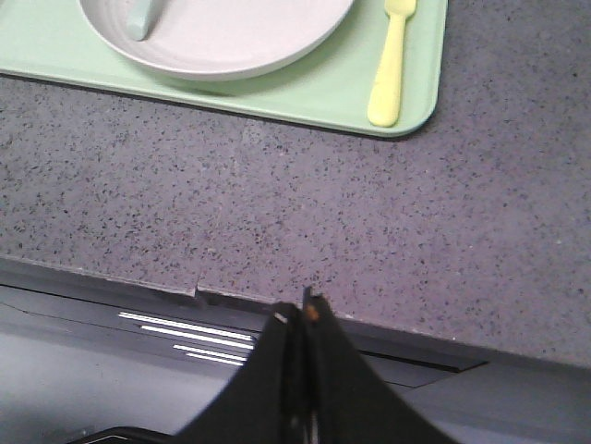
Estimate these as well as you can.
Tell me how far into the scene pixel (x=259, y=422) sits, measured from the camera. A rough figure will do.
7 cm

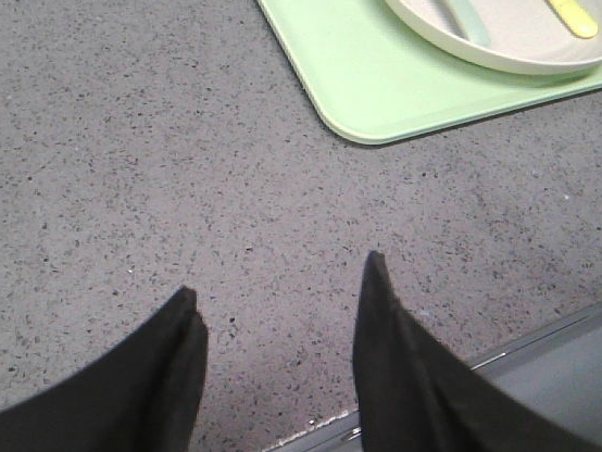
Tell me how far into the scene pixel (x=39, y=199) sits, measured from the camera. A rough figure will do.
29 cm

